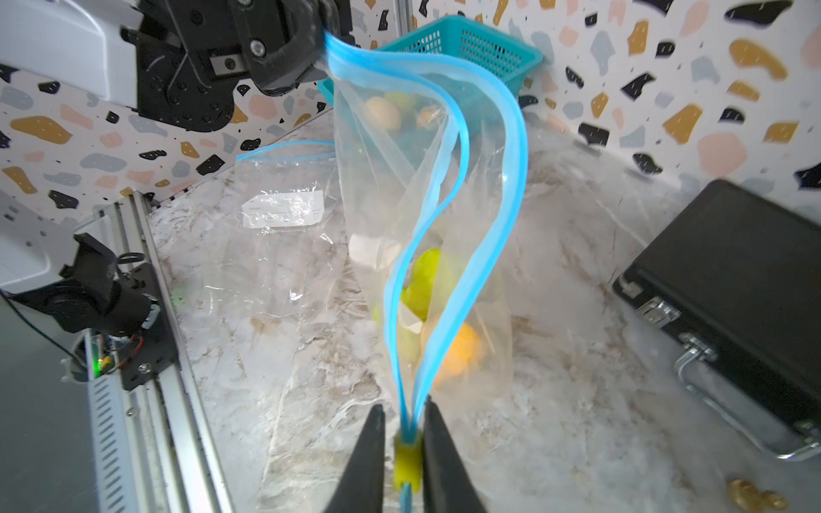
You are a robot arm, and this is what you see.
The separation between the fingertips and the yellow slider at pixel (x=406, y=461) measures 12 millimeters.
